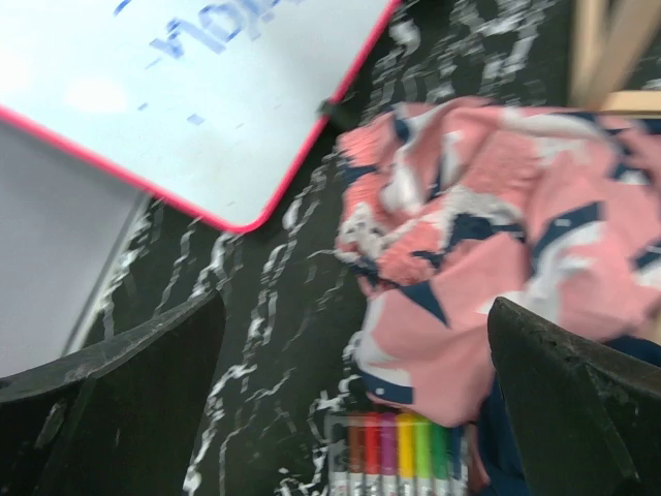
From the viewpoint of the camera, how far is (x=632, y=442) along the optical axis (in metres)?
0.067

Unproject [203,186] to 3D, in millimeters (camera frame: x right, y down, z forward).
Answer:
(-101, -50, 368)

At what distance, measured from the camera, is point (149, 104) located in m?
0.334

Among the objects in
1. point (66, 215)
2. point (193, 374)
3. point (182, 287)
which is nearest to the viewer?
point (193, 374)

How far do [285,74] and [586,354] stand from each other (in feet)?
1.136

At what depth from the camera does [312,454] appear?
1.120 ft

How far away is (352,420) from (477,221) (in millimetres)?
175

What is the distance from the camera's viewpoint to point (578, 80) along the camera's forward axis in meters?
0.350

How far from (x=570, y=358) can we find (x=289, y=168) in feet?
1.094

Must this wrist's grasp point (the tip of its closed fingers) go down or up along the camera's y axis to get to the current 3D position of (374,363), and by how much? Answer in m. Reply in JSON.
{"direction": "down", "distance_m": 0.063}

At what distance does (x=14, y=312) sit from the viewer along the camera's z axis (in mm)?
438

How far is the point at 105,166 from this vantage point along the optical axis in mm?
331

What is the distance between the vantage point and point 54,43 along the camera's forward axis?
0.298 metres

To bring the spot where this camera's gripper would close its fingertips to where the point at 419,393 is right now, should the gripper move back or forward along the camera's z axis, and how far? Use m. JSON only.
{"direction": "forward", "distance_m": 0.152}

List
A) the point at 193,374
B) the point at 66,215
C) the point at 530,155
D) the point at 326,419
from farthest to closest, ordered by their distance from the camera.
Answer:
1. the point at 66,215
2. the point at 326,419
3. the point at 530,155
4. the point at 193,374

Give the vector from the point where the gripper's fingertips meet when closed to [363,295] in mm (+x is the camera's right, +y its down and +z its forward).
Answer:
(19, 19, 213)

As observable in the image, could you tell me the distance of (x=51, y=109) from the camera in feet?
1.005

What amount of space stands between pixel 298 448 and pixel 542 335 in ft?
0.942

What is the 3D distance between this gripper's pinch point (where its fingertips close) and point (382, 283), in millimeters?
161

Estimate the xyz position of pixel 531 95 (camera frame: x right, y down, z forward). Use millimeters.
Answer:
(171, -130, 368)

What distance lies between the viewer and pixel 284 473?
1.130 ft

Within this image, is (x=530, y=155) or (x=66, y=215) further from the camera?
(x=66, y=215)

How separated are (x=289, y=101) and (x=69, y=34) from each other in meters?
0.160

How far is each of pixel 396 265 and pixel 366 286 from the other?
3.0 centimetres

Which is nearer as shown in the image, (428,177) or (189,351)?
(189,351)

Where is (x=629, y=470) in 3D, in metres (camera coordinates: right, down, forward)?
(0.049, 0.036, 0.068)

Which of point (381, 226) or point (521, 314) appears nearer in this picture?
point (521, 314)
